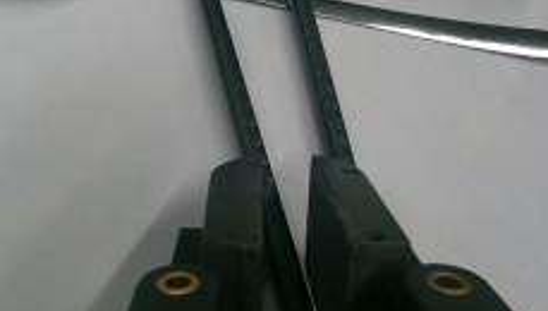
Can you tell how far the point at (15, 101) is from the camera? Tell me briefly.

The estimated depth of the point at (15, 101) from the camera is 11.8 cm.

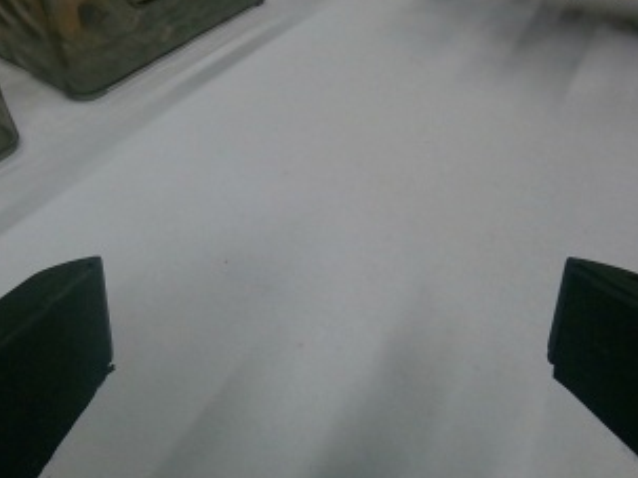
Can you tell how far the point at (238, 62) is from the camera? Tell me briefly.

The estimated depth of the point at (238, 62) from the camera is 23.9 cm.

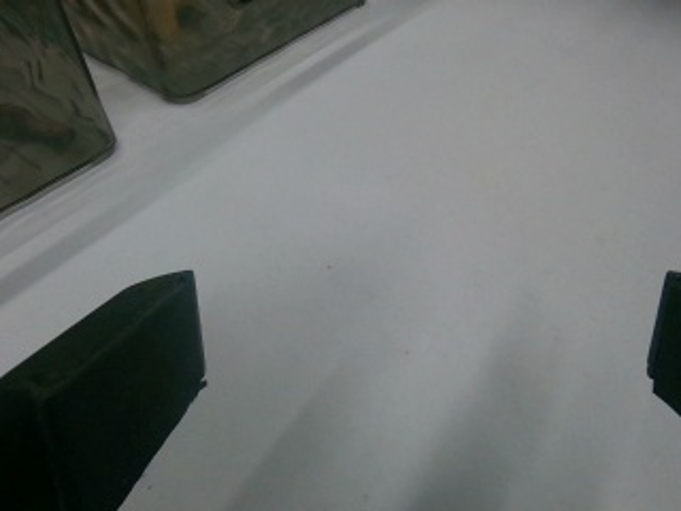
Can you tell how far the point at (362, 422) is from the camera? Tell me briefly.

The estimated depth of the point at (362, 422) from the camera is 12.7 cm.

